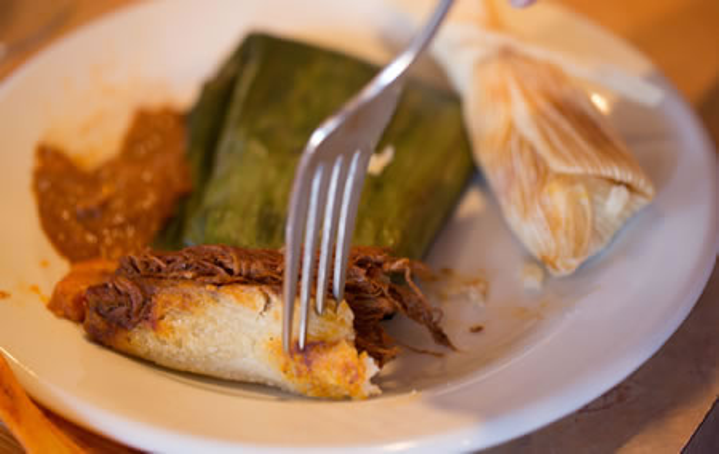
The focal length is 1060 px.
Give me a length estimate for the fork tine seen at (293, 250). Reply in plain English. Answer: Around 51 millimetres long.
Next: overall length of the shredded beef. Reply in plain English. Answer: Roughly 108 millimetres at its longest.
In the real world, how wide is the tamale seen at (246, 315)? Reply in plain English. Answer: Maybe 39 millimetres.
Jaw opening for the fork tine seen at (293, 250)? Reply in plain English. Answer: I'd say 4 millimetres.
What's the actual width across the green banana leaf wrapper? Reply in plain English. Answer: Best guess: 108 millimetres.
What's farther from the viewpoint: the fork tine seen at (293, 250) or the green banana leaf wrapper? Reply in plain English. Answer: The green banana leaf wrapper is the more distant one.
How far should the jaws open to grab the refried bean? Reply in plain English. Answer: It measures about 52 millimetres.
